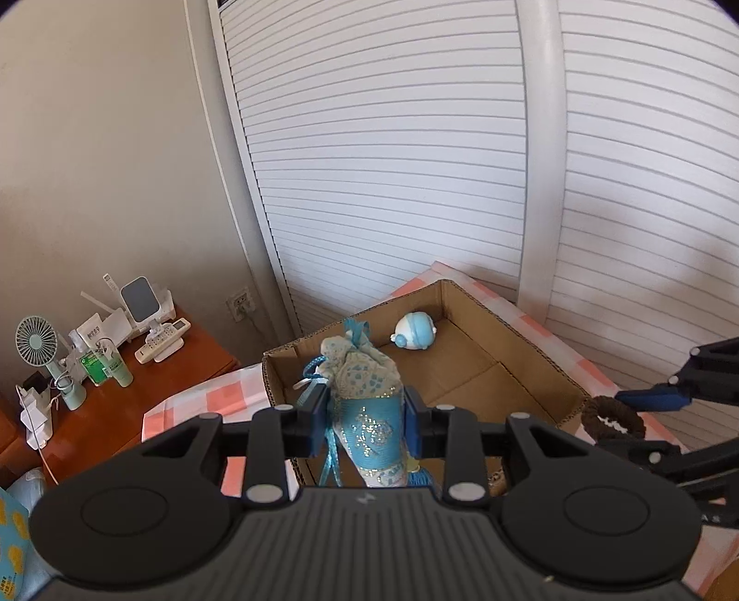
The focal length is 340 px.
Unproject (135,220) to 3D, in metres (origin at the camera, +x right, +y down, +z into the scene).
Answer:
(-0.580, -0.228, 0.706)

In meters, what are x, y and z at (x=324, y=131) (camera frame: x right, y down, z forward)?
(-0.081, -0.353, 0.613)

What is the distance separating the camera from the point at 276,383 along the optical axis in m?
0.381

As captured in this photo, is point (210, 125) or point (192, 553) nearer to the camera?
point (192, 553)

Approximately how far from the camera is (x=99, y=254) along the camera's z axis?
2.149ft

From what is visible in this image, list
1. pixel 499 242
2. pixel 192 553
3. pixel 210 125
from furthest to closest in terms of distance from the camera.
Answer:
pixel 210 125 → pixel 499 242 → pixel 192 553

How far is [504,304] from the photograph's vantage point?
0.492 meters

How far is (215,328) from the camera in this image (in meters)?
1.002

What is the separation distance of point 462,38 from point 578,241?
12.41 inches

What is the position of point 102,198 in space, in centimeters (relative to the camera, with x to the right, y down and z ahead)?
(-63.6, -27.0, 61.8)

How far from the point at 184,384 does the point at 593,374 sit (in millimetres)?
635

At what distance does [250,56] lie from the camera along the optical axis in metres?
0.602

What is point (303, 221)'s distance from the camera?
82.6 cm

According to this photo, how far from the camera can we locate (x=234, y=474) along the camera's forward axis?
331 millimetres

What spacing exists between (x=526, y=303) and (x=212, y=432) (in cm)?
49.3

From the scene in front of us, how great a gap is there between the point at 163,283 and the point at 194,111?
0.473 metres

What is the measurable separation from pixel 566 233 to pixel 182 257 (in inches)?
35.24

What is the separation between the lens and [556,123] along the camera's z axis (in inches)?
12.28

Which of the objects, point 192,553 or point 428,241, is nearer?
point 192,553

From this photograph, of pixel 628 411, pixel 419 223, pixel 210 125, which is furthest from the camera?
pixel 210 125

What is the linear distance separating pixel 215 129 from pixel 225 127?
31mm

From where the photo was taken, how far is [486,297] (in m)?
0.509

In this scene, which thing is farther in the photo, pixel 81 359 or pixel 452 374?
pixel 81 359
